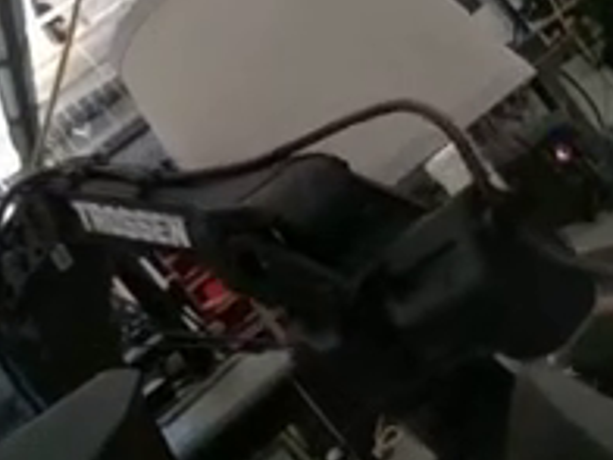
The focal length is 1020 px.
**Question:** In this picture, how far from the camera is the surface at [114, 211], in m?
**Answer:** 0.567 meters

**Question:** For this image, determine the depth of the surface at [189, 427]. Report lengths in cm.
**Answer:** 139.5 centimeters

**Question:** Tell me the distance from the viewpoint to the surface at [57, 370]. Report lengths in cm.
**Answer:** 66.5 centimeters

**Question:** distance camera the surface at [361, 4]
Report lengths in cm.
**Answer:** 67.3 centimeters

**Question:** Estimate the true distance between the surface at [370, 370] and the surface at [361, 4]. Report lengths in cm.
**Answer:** 28.7 centimeters

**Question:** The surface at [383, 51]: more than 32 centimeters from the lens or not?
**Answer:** yes

